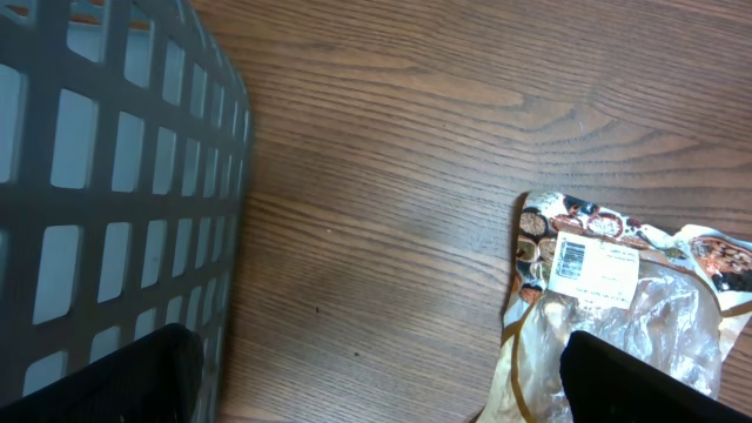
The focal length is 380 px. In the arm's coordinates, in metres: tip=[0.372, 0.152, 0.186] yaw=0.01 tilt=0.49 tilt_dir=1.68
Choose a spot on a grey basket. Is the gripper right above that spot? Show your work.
Grey basket: pixel (126, 131)
Where the gripper would land: (389, 264)
Gap right in the picture ~ -0.088 m
Gap up in the picture ~ 0.062 m
Picture right, in the arm's axes = (cos(yaw), sin(yaw)) = (cos(0.01), sin(0.01)) = (1.000, 0.010)
Picture up, in the arm's axes = (-sin(yaw), cos(yaw)) = (-0.010, 1.000)
Move = gap right * picture right + gap up * picture up = -0.088 * (1.000, 0.010) + 0.062 * (-0.010, 1.000) = (-0.089, 0.061) m
Target = tip + move = (0.372, 0.152) + (-0.089, 0.061) = (0.283, 0.213) m
Distance to move = sqrt((-0.089)**2 + 0.061**2) = 0.108 m
Lined up (within 0.02 m)? 0.108 >= 0.02, so no
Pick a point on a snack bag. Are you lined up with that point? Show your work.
Snack bag: pixel (638, 286)
Where the gripper would land: (389, 264)
Gap right in the picture ~ 0.160 m
Gap up in the picture ~ -0.007 m
Picture right, in the arm's axes = (cos(yaw), sin(yaw)) = (cos(0.01), sin(0.01)) = (1.000, 0.010)
Picture up, in the arm's axes = (-sin(yaw), cos(yaw)) = (-0.010, 1.000)
Move = gap right * picture right + gap up * picture up = 0.160 * (1.000, 0.010) + (-0.007) * (-0.010, 1.000) = (0.160, -0.005) m
Target = tip + move = (0.372, 0.152) + (0.160, -0.005) = (0.532, 0.147) m
Distance to move = sqrt(0.160**2 + (-0.005)**2) = 0.160 m
Lined up (within 0.02 m)? 0.160 >= 0.02, so no
